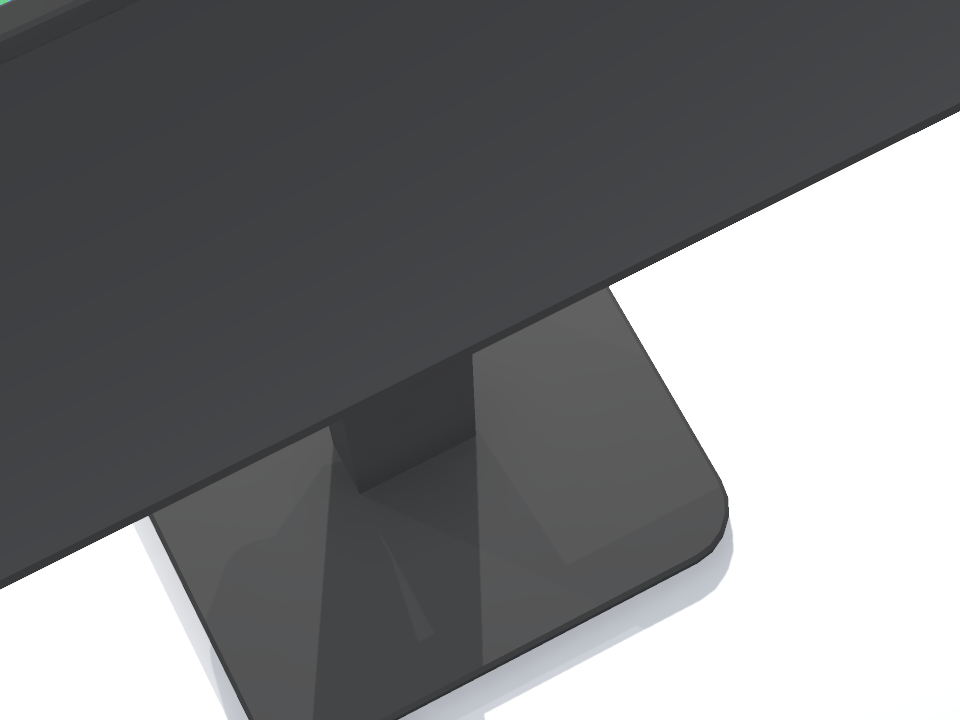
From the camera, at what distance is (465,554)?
925mm

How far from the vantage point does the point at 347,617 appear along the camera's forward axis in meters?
0.917

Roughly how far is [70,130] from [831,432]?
1.655 ft

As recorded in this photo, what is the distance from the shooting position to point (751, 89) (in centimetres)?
71.1

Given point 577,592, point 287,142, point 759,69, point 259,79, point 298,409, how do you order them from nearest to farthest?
point 259,79 → point 287,142 → point 759,69 → point 298,409 → point 577,592

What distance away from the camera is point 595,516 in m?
0.929

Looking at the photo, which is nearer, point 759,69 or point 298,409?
point 759,69

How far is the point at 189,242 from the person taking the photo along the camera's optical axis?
60.5 centimetres

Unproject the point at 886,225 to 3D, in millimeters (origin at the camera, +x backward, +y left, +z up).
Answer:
(-982, -179, 59)

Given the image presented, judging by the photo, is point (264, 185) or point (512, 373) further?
point (512, 373)

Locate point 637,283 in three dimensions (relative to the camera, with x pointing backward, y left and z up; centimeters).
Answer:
(-97.4, -6.9, 3.3)

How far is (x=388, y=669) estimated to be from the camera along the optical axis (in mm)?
909

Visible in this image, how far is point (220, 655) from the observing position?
2.995ft

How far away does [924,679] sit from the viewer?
916mm

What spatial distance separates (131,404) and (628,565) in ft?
0.975

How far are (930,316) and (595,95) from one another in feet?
1.176

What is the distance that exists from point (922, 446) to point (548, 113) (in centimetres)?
36.1

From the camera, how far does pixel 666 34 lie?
2.097ft

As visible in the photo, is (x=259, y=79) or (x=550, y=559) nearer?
(x=259, y=79)

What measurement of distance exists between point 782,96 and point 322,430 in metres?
0.294

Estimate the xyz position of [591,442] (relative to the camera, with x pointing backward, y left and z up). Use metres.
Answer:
(-0.940, -0.047, -0.035)

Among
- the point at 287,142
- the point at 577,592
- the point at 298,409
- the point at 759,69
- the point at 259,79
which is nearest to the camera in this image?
the point at 259,79

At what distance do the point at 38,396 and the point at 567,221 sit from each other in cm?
18.9
